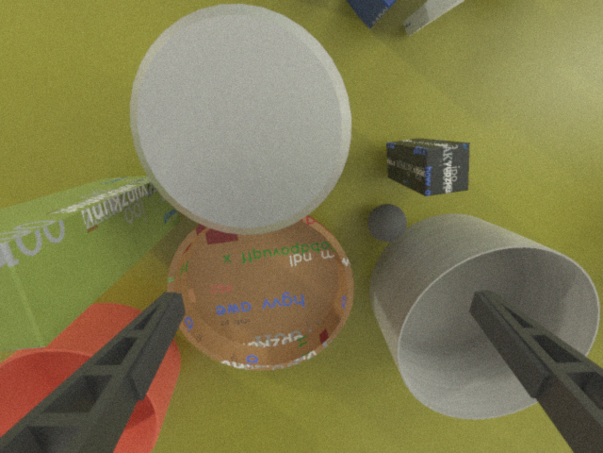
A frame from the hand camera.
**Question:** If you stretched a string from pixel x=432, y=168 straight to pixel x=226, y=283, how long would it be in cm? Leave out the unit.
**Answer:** 16

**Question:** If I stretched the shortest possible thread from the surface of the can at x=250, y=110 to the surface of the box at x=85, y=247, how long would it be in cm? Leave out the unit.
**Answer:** 3

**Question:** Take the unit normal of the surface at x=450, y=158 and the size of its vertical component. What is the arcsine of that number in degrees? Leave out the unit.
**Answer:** 90

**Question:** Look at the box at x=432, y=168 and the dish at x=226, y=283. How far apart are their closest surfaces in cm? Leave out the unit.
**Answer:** 5

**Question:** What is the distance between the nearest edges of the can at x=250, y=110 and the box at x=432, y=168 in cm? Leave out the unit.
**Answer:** 5

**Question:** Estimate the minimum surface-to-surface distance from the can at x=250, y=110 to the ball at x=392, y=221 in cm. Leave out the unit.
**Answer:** 5

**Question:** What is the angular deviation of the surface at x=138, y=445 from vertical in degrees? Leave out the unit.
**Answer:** 3

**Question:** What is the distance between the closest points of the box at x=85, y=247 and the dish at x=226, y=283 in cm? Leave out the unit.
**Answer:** 1

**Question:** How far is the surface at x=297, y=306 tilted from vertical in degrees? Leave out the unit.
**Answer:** 90

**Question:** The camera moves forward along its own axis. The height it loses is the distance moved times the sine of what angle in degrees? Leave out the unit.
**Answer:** 72

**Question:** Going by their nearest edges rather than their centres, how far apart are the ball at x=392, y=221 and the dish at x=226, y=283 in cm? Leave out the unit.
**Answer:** 2

